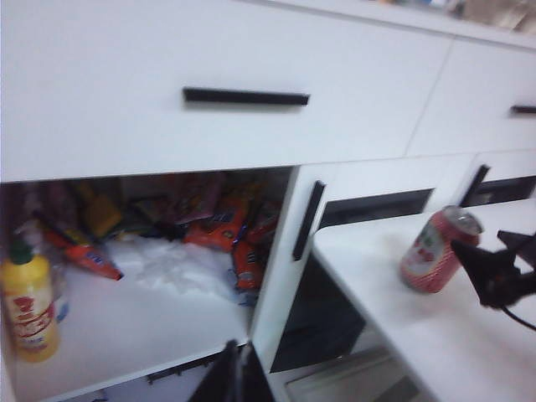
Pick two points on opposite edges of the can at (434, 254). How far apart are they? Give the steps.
True size ≈ 12.4 cm
Edges: (410, 285), (468, 213)
Apparent size = √((468 - 410)² + (285 - 213)²) = 92 px
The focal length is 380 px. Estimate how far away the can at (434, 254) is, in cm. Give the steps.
Distance = focal length · true size / apparent size = 380 · 12.4 / 92 = 51.2 cm
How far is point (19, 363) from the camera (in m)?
0.609
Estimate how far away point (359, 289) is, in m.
0.506
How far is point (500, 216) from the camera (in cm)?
78.9
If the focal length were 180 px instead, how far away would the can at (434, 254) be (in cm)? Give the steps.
Distance = focal length · true size / apparent size = 180 · 12.4 / 92 = 24.3 cm
